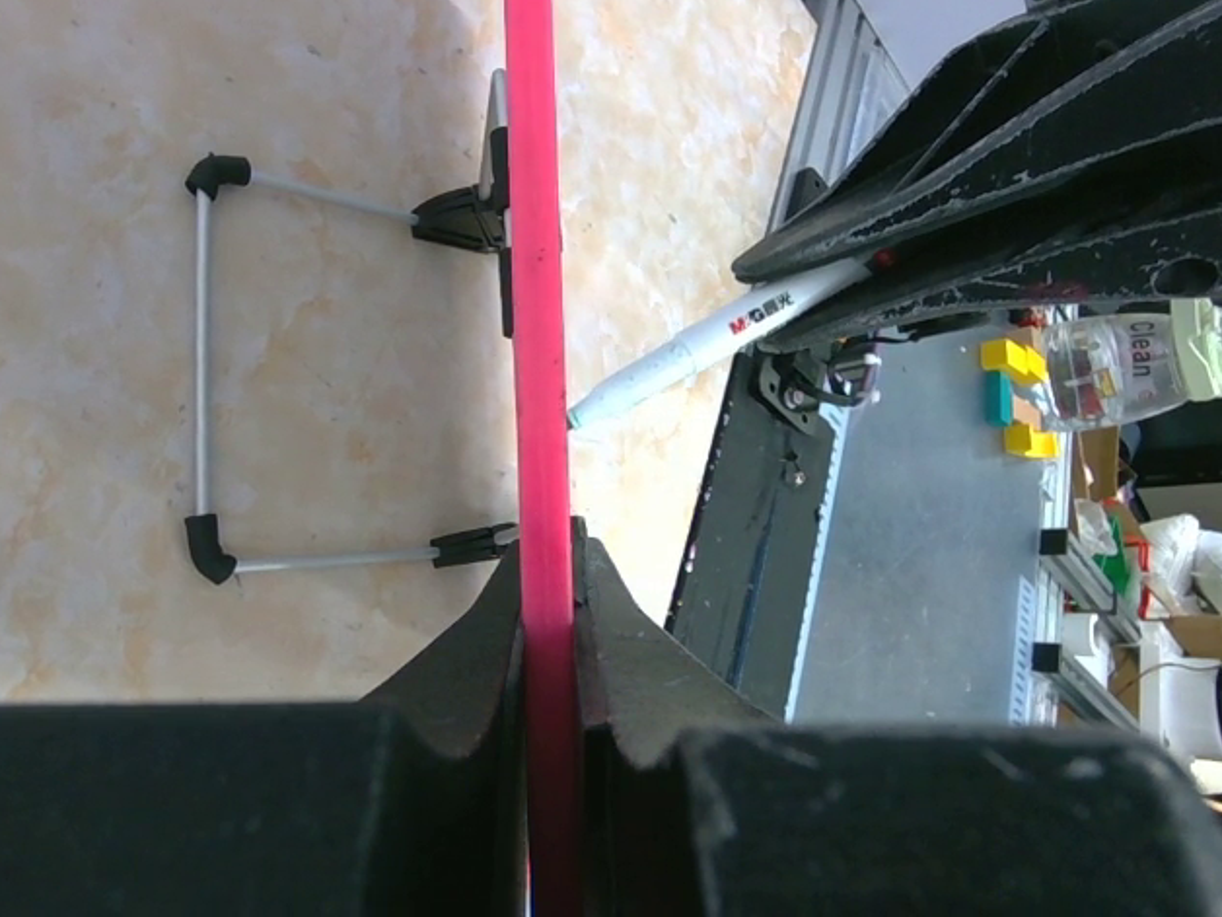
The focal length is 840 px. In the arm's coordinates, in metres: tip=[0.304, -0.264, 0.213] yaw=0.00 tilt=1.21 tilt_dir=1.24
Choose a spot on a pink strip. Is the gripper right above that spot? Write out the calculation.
Pink strip: at (545, 390)
Where the gripper would land: (194, 596)
Gap right in the picture ≈ -0.032 m, ignoring height (the point only appears right of the landing spot because of the viewpoint)
Gap up in the picture ≈ 0.017 m
Picture right, in the arm's axes = (cos(yaw), sin(yaw)) = (cos(0.00), sin(0.00)) = (1.000, 0.000)
Picture up, in the arm's axes = (-sin(yaw), cos(yaw)) = (0.000, 1.000)
Move = gap right × picture right + gap up × picture up = -0.032 × (1.000, 0.000) + 0.017 × (0.000, 1.000) = (-0.032, 0.017) m
Goal = tip + move = (0.304, -0.264) + (-0.032, 0.017) = (0.272, -0.247) m
Length of the move = √((-0.032)² + 0.017²) = 0.036 m
Lined up (within 0.02 m)? 0.036 ≥ 0.02, so no
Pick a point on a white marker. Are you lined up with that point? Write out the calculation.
White marker: at (775, 302)
Where the gripper would land: (194, 596)
Gap right in the picture ≈ 0.048 m
Gap up in the picture ≈ 0.056 m
Picture right, in the arm's axes = (cos(yaw), sin(yaw)) = (cos(0.00), sin(0.00)) = (1.000, 0.000)
Picture up, in the arm's axes = (-sin(yaw), cos(yaw)) = (0.000, 1.000)
Move = gap right × picture right + gap up × picture up = 0.048 × (1.000, 0.000) + 0.056 × (0.000, 1.000) = (0.048, 0.056) m
Goal = tip + move = (0.304, -0.264) + (0.048, 0.056) = (0.352, -0.208) m
Length of the move = √(0.048² + 0.056²) = 0.074 m
Lined up (within 0.02 m)? 0.074 ≥ 0.02, so no
